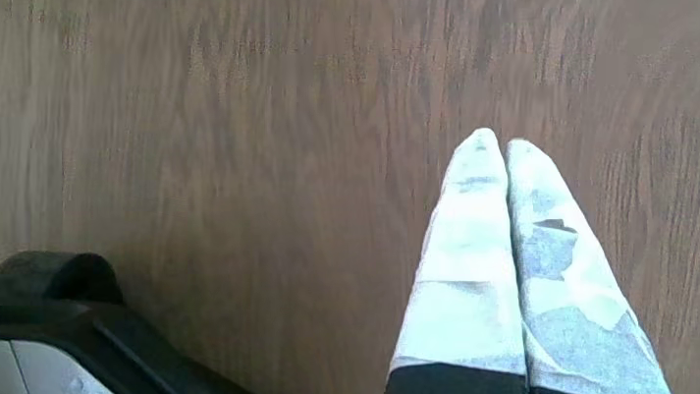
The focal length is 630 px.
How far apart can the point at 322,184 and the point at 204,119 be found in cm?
12.2

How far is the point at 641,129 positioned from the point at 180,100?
1.382ft

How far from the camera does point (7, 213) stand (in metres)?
0.639

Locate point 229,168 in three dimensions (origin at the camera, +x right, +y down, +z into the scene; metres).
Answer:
(-0.108, -0.026, 0.603)

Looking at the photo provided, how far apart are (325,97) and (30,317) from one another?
28.5 cm

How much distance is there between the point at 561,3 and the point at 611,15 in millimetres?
46

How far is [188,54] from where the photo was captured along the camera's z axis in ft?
1.965

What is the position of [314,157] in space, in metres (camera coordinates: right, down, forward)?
(-0.030, -0.036, 0.590)

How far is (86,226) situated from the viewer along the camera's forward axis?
629mm

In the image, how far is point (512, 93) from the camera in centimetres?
55.8

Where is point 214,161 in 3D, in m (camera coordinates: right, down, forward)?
(-0.121, -0.033, 0.605)

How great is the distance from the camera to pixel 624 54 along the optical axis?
540 mm

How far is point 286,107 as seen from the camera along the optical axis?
0.590 metres

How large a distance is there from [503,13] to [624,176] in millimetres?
185

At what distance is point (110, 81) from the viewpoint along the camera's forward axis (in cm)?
61.2

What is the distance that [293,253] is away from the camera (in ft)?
1.976

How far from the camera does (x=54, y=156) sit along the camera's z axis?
62.7cm

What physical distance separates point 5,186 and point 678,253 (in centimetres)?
62.9
